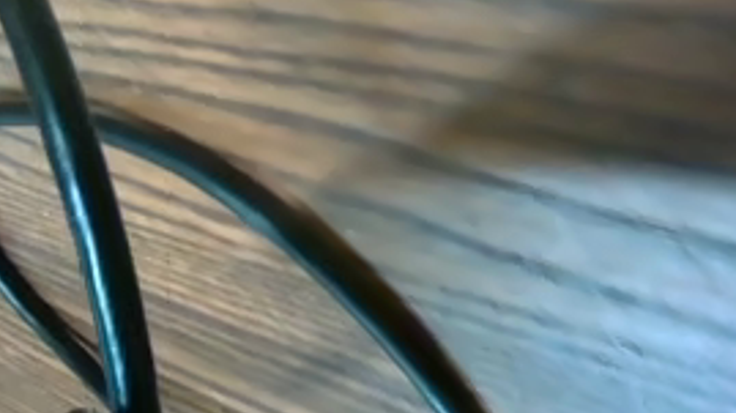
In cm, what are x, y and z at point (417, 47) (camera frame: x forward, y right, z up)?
(9.8, 0.5, 1.7)

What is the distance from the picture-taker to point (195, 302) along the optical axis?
14.4cm

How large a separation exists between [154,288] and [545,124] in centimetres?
7.8

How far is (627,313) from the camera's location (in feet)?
0.343

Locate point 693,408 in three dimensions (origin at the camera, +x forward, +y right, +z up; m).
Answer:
(0.108, 0.034, -0.021)

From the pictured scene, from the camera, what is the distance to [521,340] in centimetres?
11.4

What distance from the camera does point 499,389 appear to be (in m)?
0.121

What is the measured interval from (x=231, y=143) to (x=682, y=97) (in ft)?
0.185

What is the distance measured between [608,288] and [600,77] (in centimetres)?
2.5

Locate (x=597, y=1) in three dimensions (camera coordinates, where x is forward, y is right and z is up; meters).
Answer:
(0.087, 0.020, 0.019)

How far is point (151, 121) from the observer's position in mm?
126

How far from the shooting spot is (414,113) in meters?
0.103

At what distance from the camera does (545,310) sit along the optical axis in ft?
0.361

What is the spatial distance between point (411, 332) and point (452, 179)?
2.6 cm

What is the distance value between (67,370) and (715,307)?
12.8cm

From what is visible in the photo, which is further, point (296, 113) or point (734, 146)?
point (296, 113)

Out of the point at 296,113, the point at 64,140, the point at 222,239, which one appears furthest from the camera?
the point at 222,239

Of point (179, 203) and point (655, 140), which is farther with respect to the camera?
point (179, 203)

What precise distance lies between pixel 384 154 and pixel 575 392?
3.6cm

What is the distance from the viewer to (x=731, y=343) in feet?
0.329

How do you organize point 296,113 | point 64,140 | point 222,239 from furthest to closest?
point 222,239 > point 296,113 > point 64,140

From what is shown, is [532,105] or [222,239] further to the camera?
[222,239]

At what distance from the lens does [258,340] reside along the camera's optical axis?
5.54 inches
